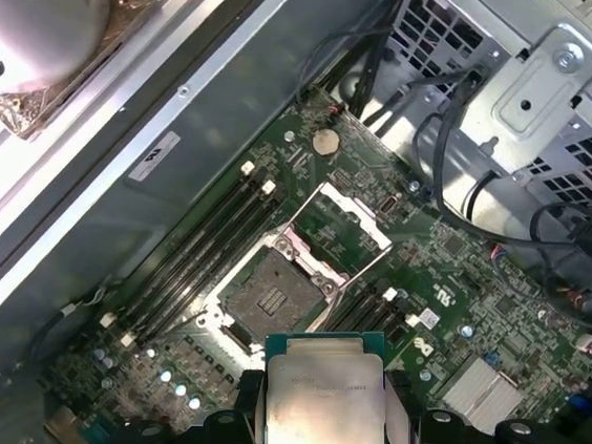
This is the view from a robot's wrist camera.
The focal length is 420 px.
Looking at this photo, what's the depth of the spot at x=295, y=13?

That's 198 mm.

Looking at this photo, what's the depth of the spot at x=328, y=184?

That's 314 mm.

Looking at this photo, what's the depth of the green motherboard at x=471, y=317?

That's 307 mm.

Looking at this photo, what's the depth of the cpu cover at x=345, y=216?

That's 313 mm.

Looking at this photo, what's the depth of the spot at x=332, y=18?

That's 258 mm.

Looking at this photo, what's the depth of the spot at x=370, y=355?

That's 156 mm.

